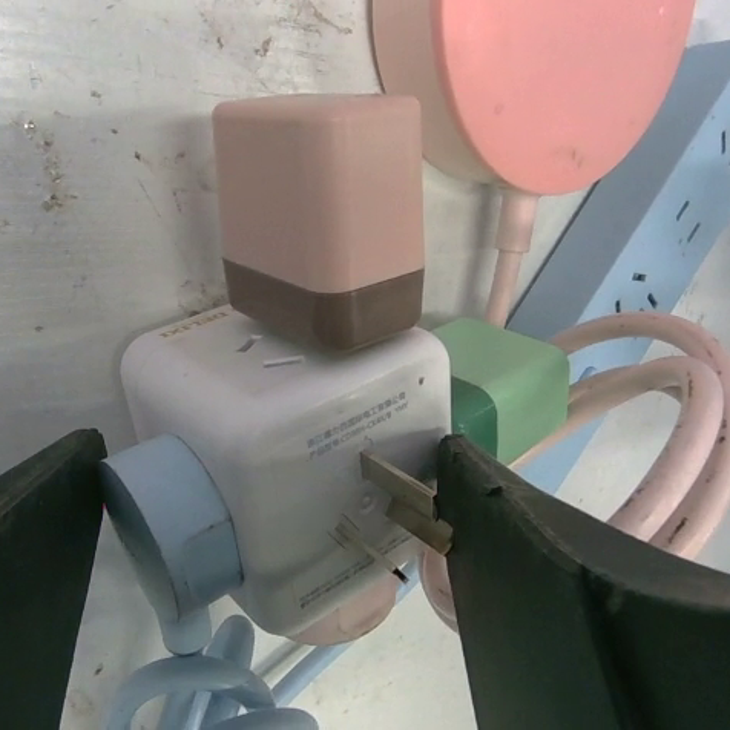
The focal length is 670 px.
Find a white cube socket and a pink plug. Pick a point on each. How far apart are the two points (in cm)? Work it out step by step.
White cube socket: pixel (276, 424), depth ~ 11.9 cm
Pink plug: pixel (318, 209), depth ~ 11.4 cm
Gap across the image ~ 3.8 cm
Depth gap = 11.9 - 11.4 = 0.5 cm
Straight-line distance = sqrt(gap across the image**2 + depth gap**2) = sqrt(3.8**2 + 0.5**2) = 3.8 cm
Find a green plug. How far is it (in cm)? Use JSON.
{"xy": [499, 393], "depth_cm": 16.0}
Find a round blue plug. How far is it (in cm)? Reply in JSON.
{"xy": [161, 516], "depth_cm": 12.1}
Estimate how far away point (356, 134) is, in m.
0.110
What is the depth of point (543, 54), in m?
0.168
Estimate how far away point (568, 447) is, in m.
0.227
